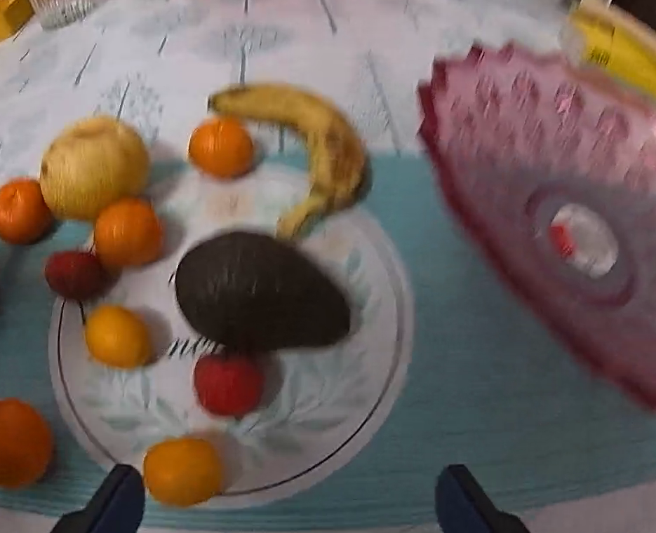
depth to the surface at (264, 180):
27.1 centimetres.
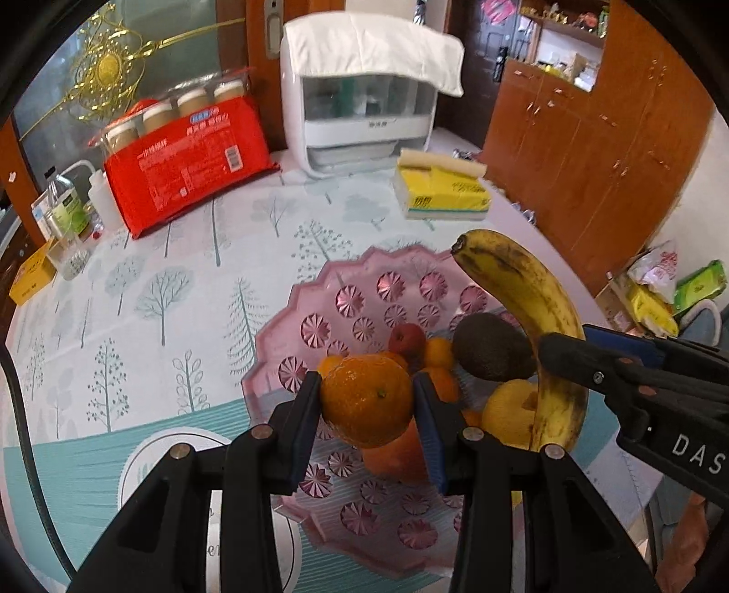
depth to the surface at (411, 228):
38.7 centimetres.
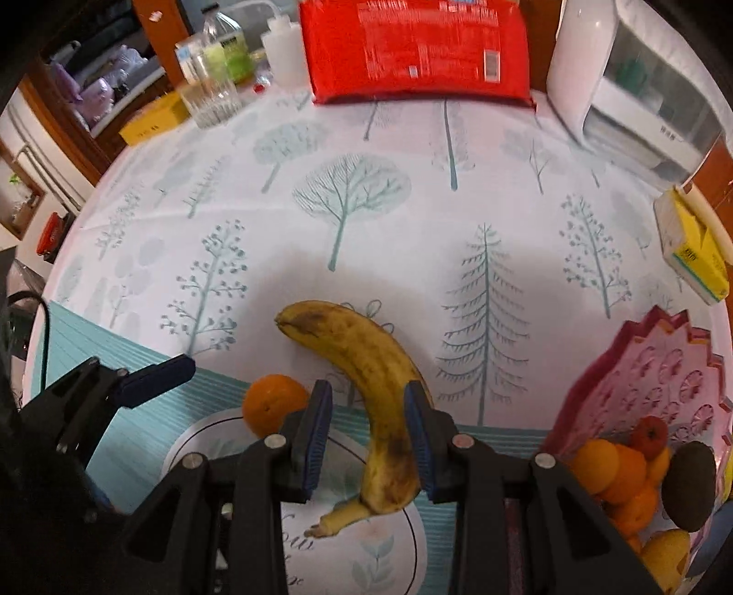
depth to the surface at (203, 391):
17.1 centimetres.
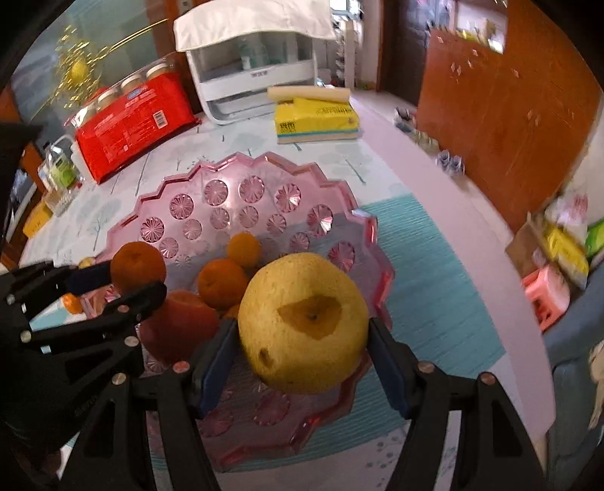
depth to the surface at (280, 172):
21.8 centimetres.
